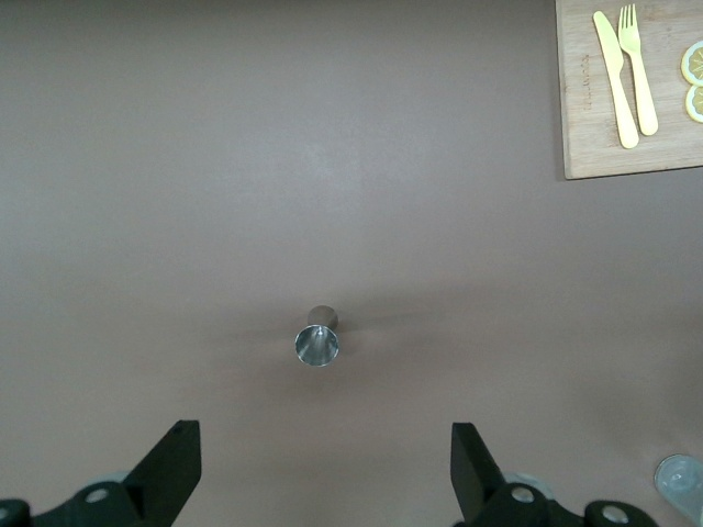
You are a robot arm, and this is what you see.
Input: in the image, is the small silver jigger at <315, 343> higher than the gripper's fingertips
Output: Yes.
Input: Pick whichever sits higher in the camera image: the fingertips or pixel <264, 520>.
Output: The fingertips are higher in the camera image.
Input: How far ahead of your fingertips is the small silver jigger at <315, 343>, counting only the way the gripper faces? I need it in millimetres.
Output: Around 305 millimetres forward.
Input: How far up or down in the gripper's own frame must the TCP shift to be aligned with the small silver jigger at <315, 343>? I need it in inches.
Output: Move 1.9 inches down.
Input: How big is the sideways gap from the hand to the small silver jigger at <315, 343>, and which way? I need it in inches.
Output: I'd say 1.3 inches left.
